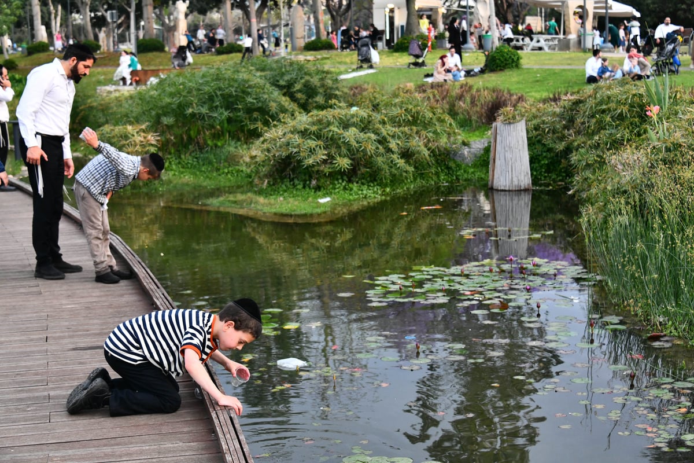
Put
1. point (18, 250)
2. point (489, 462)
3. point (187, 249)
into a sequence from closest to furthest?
point (489, 462)
point (18, 250)
point (187, 249)

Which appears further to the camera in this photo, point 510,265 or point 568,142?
point 568,142

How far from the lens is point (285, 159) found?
14.1 meters

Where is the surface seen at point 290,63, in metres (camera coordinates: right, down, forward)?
(-1.26, -3.76, 18.91)

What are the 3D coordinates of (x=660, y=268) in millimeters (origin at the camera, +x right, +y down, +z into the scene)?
(2439, 286, 6574)

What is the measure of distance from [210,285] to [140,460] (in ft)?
15.2

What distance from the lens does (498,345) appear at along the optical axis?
6.38 m

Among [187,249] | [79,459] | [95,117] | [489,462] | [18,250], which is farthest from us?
[95,117]

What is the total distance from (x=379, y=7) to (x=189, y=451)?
3814cm

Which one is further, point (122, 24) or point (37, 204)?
point (122, 24)

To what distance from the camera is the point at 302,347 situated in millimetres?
6453

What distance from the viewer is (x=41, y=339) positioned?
565 centimetres

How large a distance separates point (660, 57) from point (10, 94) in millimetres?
17874

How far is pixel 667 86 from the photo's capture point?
413 inches

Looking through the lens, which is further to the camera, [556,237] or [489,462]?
[556,237]

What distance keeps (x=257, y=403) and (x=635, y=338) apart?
304 cm

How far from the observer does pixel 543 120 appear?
593 inches

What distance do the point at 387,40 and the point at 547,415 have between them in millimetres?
35940

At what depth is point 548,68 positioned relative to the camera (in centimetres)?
2445

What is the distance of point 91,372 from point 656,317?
14.1 ft

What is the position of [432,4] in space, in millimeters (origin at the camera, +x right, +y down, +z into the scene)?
(4068, -10824, 40250)

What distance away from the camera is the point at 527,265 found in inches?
349

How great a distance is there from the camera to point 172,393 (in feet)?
14.4
